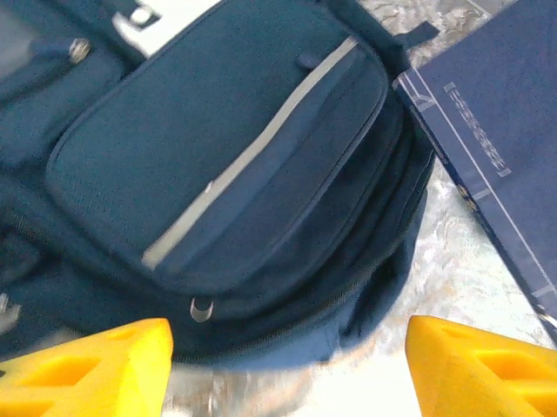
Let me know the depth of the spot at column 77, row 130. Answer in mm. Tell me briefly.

Around 224 mm.

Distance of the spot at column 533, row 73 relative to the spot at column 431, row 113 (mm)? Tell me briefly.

roughly 45 mm

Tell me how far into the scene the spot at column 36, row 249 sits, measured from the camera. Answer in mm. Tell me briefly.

Looks like 207 mm.

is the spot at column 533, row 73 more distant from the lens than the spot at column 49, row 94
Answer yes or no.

no

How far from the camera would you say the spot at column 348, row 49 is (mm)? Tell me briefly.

It's 271 mm away.

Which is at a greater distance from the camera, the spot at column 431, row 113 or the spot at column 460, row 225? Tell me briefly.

The spot at column 460, row 225 is deeper.

